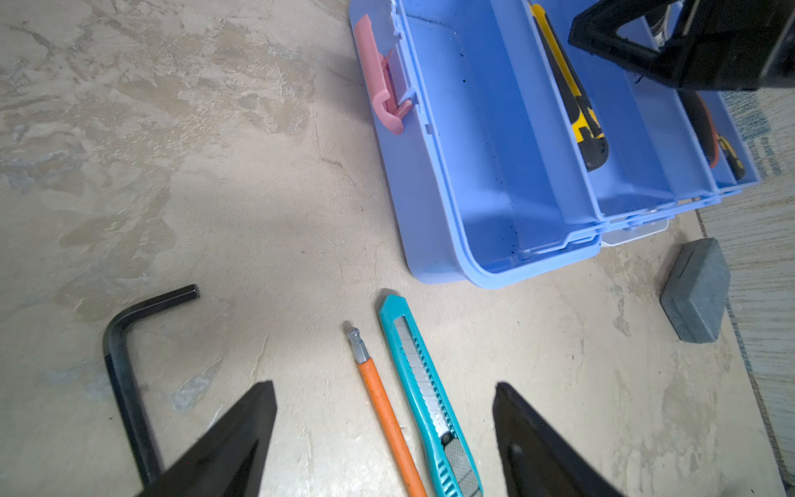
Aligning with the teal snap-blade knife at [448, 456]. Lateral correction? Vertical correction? 0.047 m to the right; 0.119 m down
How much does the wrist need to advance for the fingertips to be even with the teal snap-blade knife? about 0.044 m
